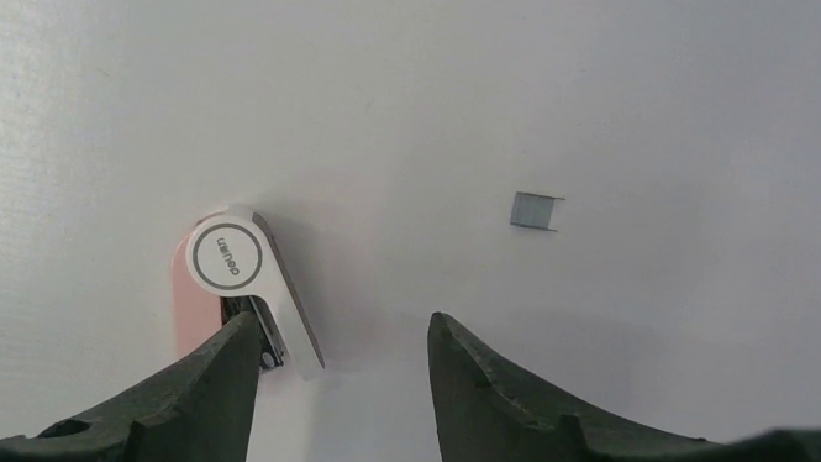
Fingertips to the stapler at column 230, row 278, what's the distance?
That's about 4 cm.

